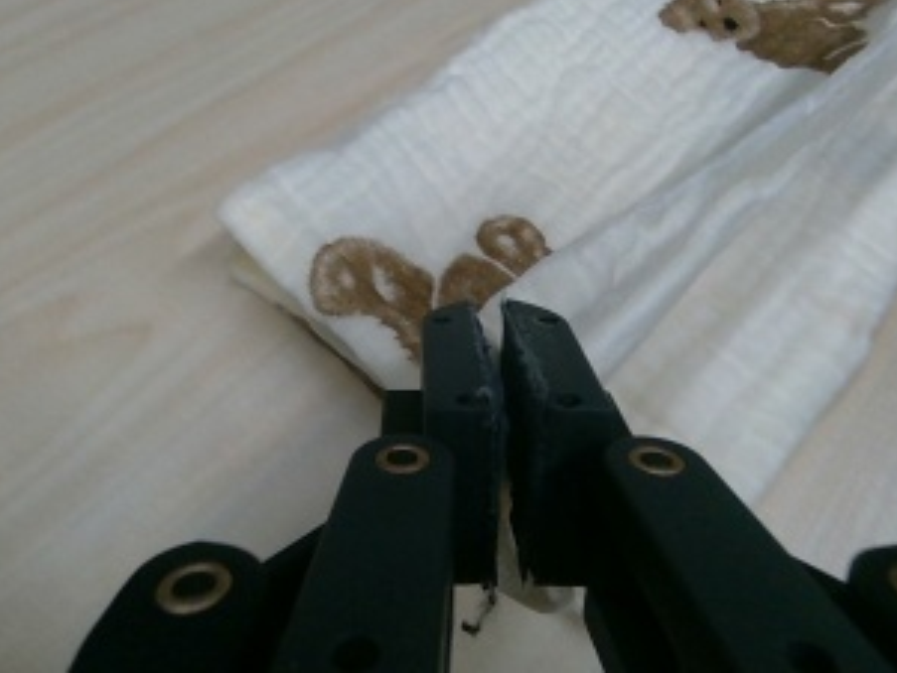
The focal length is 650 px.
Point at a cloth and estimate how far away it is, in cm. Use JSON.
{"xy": [648, 183], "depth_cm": 19.2}
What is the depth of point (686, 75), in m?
0.215
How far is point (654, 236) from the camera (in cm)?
17.0
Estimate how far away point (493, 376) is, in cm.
9.2
